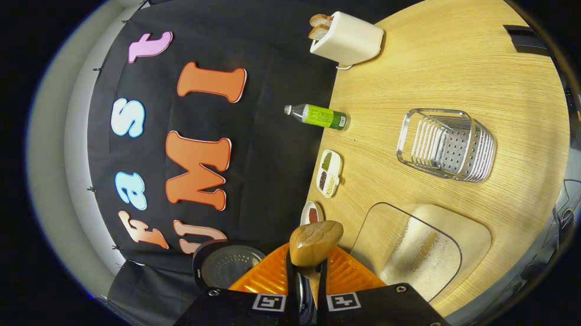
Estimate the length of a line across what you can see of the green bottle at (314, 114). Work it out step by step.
Physical size ≈ 19.0 cm
Edges: (284, 109), (346, 121)
Size in pixels = √((346 - 284)² + (121 - 109)²) = 63 px
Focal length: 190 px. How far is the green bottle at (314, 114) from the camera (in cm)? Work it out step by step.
Distance = focal length × physical size / size in pixels = 190 × 19.0 / 63 = 57.3 cm
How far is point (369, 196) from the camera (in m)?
0.427
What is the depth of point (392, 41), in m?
0.356
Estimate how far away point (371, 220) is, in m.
0.395
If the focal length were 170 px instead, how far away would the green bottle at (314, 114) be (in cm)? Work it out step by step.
Distance = focal length × physical size / size in pixels = 170 × 19.0 / 63 = 51.3 cm
